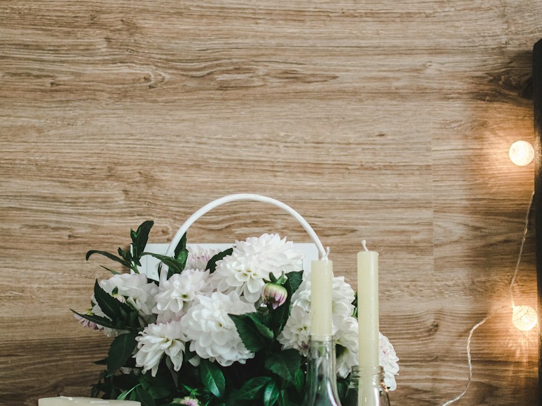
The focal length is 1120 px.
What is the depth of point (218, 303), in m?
1.12
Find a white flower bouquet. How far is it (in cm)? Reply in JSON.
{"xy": [214, 335], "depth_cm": 111.0}
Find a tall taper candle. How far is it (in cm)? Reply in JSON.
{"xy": [366, 363], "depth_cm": 112.2}
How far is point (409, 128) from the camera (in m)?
1.50
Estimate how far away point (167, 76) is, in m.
1.50
